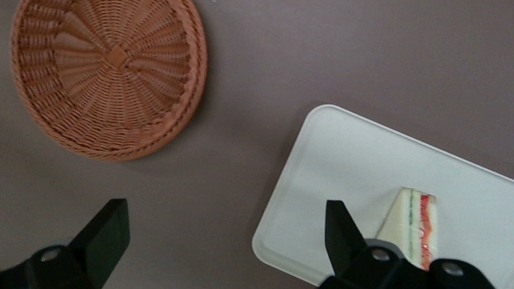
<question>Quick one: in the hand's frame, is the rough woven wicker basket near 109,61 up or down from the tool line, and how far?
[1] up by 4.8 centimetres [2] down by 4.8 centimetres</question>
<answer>[1] up by 4.8 centimetres</answer>
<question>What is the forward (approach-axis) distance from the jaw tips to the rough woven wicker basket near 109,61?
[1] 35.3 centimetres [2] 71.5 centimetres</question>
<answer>[1] 35.3 centimetres</answer>
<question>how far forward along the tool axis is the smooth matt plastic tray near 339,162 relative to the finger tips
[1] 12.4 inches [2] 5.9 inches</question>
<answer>[1] 12.4 inches</answer>
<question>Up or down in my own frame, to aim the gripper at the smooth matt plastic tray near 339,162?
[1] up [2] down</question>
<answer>[2] down</answer>
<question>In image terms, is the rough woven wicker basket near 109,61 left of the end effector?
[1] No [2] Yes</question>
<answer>[2] Yes</answer>
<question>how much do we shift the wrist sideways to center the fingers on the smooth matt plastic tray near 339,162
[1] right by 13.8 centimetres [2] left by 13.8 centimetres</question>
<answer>[1] right by 13.8 centimetres</answer>
